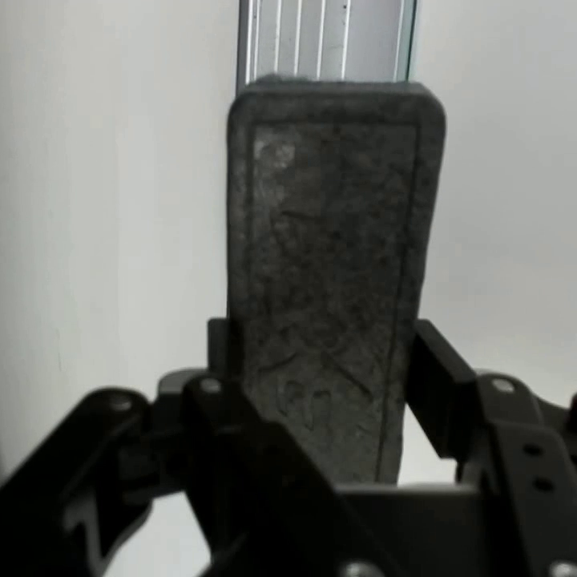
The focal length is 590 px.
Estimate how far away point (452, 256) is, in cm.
25.1
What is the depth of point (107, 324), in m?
0.547
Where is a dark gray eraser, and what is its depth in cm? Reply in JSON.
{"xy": [333, 233], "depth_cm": 14.0}
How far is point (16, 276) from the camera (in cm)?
78.3
